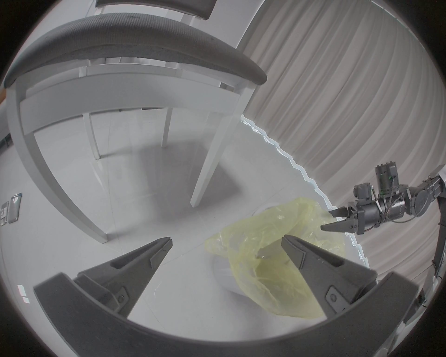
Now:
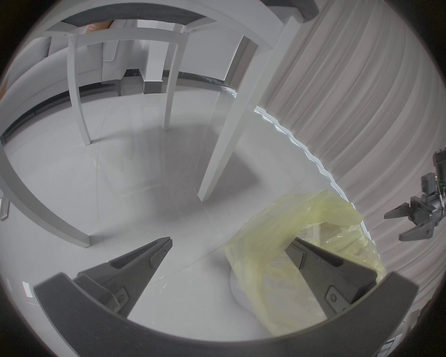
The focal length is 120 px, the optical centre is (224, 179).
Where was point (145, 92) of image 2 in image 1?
[143, 108]
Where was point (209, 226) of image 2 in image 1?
[199, 225]
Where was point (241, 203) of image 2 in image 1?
[224, 208]
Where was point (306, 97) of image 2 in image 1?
[291, 111]
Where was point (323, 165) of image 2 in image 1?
[307, 173]
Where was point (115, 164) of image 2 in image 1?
[124, 177]
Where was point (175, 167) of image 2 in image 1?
[173, 180]
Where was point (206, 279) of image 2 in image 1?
[196, 265]
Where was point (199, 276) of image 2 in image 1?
[191, 262]
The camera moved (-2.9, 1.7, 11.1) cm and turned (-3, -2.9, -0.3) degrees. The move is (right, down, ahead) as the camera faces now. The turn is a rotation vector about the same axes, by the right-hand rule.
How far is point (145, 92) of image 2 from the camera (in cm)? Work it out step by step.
Same point in image 1: (143, 108)
Lens distortion: too large to triangulate
Estimated depth ≈ 64.6 cm
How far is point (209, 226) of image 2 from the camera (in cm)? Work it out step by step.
Same point in image 1: (199, 225)
Lens distortion: small
Without the rotation = (199, 225) rotated by (3, 2.9, 0.3) degrees = (205, 217)
Disparity in y = 217 - 226 = -9 px, too small to triangulate
Estimated depth ≈ 30.8 cm
